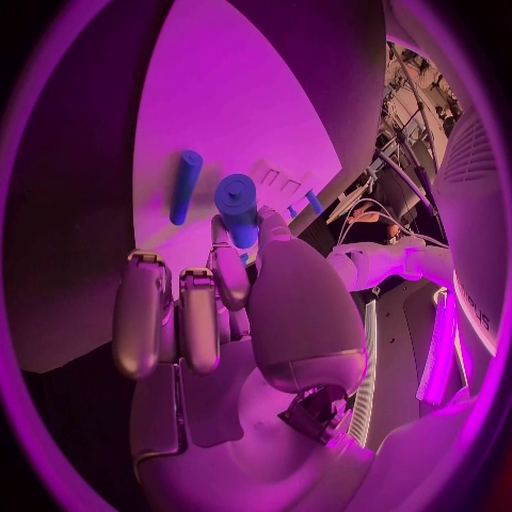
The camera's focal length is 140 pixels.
- I'd like the real length of the blue peg at pixel [185, 187], please. (in inches) Use a full sentence.
- In real life, the blue peg at pixel [185, 187] is about 1.9 inches long.
- Can you tell how far the blue peg at pixel [185, 187] is from the camera in inches? Use a full sentence.
- Relative to the camera, the blue peg at pixel [185, 187] sits at a depth of 3.3 inches.
- How much distance separates the camera from the board at pixel [245, 96] in inches? Use a full sentence.
- In this image, the depth of the board at pixel [245, 96] is roughly 2.8 inches.
